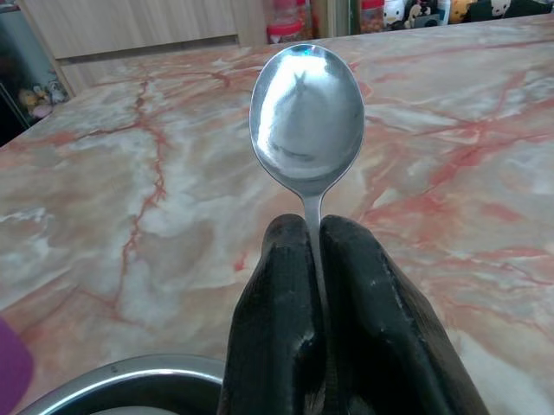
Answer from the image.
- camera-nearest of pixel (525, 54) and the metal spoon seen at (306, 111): metal spoon seen at (306, 111)
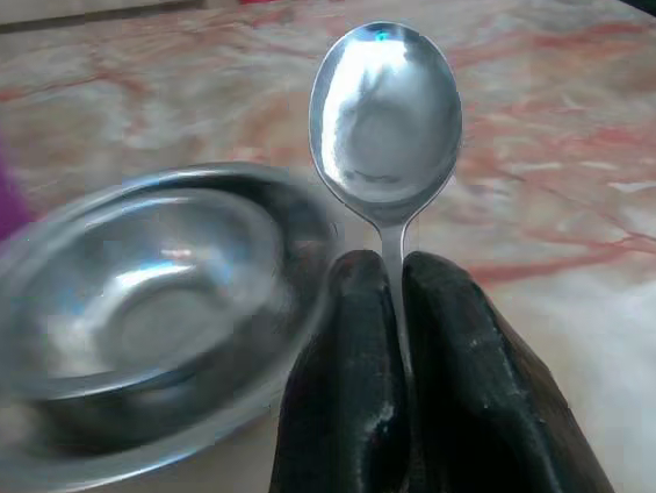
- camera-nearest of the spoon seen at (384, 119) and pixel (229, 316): spoon seen at (384, 119)
